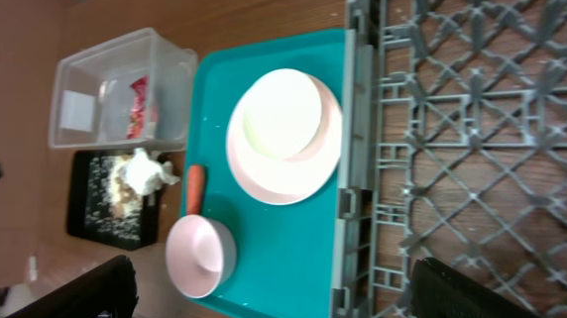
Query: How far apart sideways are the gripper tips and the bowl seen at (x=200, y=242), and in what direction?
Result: 12cm left, roughly.
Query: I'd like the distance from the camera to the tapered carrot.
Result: The tapered carrot sits about 52cm away.
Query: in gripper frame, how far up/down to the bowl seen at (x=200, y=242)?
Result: Move the gripper 27cm down.
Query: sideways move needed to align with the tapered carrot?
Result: Close to 13cm left.
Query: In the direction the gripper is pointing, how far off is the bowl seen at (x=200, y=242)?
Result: 34cm.
